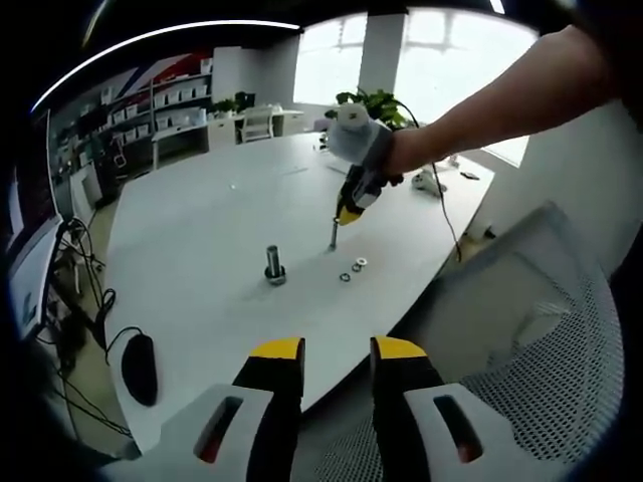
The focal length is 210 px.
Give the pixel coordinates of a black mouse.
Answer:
(141,367)

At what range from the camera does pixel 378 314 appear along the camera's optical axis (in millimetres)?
320

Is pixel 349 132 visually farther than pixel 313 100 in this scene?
No

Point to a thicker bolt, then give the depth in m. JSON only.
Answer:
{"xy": [273, 263], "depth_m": 0.326}

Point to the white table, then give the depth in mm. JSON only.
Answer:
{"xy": [201, 211], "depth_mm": 506}

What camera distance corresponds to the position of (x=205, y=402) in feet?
0.151

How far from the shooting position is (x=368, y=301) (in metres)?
0.338

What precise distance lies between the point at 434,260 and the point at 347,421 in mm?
366

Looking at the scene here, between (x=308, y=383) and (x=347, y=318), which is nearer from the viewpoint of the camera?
(x=308, y=383)

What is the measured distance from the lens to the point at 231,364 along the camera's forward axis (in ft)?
0.753

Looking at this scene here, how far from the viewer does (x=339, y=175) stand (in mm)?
752

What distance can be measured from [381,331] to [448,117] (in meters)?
0.318

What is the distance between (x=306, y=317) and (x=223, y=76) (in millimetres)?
6491

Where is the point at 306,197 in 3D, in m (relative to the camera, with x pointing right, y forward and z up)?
(-0.073, 0.596, 0.131)

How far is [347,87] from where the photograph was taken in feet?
9.242

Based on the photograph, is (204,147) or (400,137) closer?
(400,137)

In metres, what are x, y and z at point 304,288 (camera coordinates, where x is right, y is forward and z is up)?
(-0.046, 0.349, -0.076)

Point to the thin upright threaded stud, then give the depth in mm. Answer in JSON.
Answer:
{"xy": [334, 235], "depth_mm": 415}

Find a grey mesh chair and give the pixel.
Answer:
(543, 372)

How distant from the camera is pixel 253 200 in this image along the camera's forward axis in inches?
22.19

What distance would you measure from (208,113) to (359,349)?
4385 mm

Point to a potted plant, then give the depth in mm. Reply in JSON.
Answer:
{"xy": [372, 105], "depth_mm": 922}

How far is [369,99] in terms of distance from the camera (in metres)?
0.943
